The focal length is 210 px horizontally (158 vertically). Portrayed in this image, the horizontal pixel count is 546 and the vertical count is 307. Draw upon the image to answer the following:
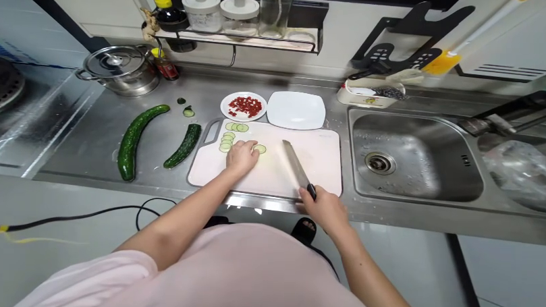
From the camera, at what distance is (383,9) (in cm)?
41.5

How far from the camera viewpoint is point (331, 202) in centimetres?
47.1

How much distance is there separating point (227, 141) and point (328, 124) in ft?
1.041

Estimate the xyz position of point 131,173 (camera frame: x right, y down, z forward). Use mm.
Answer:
(-362, 67, 540)

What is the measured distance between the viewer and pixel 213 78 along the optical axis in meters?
0.739

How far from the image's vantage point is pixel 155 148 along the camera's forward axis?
598mm

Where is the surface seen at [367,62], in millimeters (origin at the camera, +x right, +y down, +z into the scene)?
(249, -317, 536)

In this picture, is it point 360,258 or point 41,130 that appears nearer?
point 360,258

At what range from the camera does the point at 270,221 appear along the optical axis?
1417 millimetres

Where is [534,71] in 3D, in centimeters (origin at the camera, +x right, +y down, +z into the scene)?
(66.6, -28.1, 56.7)

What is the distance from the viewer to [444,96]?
74.3 centimetres

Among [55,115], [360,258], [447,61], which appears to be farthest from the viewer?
[55,115]

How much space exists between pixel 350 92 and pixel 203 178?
1.753ft

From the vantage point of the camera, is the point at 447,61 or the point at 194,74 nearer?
the point at 447,61

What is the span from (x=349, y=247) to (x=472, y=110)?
74.2 centimetres

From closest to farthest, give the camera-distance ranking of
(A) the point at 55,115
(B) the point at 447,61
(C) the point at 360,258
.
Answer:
(C) the point at 360,258 → (B) the point at 447,61 → (A) the point at 55,115

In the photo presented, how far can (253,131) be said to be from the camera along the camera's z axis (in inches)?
24.60

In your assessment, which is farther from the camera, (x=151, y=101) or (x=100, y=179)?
(x=151, y=101)

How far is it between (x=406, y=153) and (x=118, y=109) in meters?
1.060

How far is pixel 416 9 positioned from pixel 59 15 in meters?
0.829

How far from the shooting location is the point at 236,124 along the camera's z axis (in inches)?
24.69

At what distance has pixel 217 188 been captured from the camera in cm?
44.9

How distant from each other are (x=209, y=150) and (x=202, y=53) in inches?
16.17
